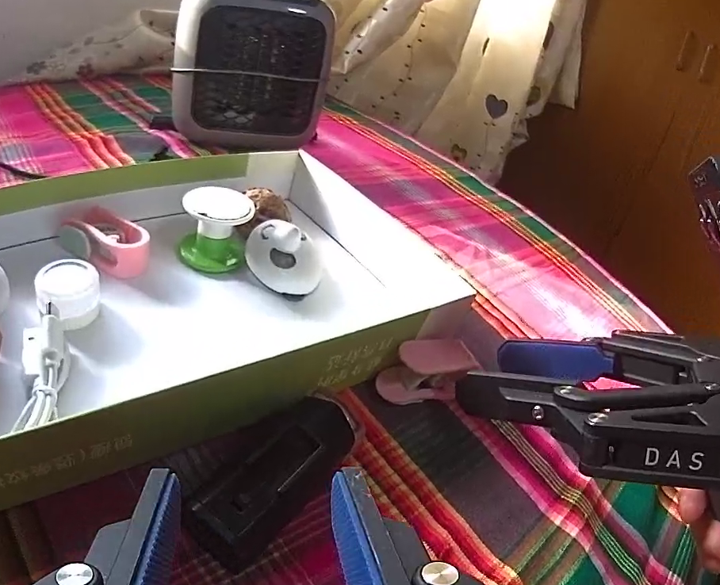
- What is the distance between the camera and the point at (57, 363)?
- 0.146 m
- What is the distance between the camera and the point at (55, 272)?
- 0.169 m
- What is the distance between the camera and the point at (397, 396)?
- 0.195 m
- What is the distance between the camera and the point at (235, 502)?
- 0.128 m
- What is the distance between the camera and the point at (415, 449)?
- 0.185 m
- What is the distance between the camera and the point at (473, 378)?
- 0.193 m
